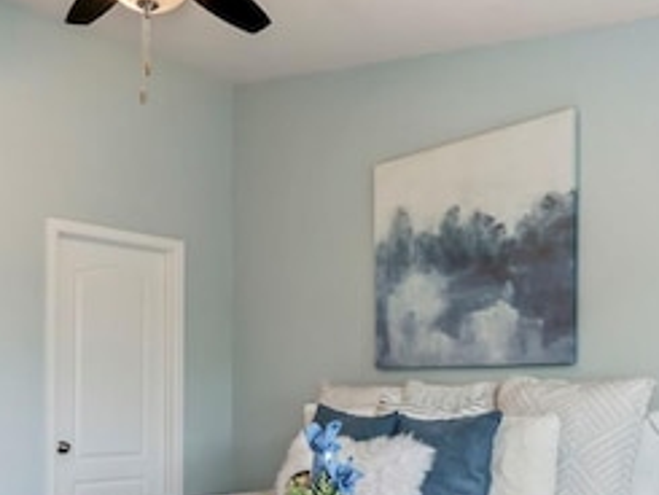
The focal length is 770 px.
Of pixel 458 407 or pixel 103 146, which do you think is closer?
pixel 458 407

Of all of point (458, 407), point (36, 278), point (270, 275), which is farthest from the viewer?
point (270, 275)

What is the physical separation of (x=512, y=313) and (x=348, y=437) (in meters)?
0.95

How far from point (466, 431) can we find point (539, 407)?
0.40 m

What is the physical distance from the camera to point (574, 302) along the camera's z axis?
3.18m

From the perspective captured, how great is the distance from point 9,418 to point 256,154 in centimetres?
204

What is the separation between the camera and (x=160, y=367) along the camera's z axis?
4277mm

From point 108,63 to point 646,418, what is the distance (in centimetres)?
311

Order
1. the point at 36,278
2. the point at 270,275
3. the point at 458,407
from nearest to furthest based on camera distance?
the point at 458,407 → the point at 36,278 → the point at 270,275

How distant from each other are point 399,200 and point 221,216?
50.6 inches

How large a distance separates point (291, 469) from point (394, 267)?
1204mm

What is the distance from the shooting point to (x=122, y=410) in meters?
4.05

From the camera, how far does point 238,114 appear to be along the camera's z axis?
4768 millimetres

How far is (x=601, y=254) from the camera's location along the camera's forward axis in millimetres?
3160

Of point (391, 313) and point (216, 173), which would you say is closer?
point (391, 313)

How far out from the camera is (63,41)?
13.1ft

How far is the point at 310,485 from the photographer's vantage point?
1957 mm

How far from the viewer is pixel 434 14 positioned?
3.44m

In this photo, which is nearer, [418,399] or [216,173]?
[418,399]

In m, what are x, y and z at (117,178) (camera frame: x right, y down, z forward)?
(-1.14, -0.34, 4.17)

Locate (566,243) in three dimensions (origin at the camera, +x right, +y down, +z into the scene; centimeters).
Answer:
(95, 0, 324)

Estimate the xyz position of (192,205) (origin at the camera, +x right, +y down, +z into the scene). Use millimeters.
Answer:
(-799, -217, 4520)

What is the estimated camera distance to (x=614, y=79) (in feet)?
10.7
